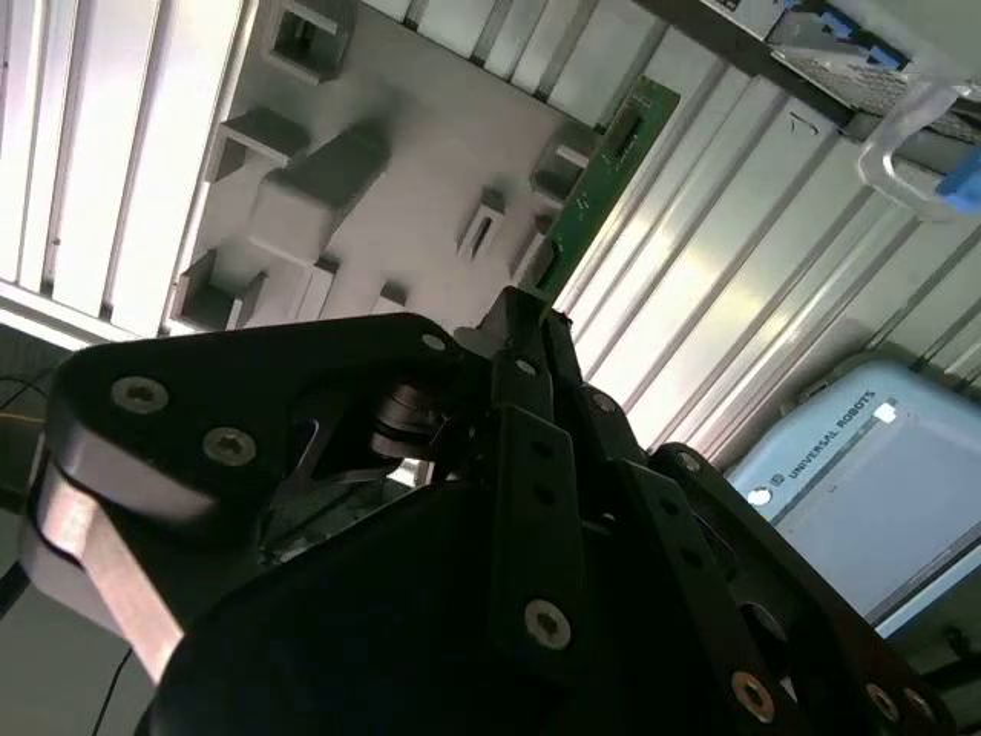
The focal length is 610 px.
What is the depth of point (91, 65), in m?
0.336
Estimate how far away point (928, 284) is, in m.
0.390
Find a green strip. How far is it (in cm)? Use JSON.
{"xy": [641, 118], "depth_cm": 15.8}
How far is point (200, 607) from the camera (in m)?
0.063
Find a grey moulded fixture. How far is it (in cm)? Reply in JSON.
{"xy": [308, 31], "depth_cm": 30.5}
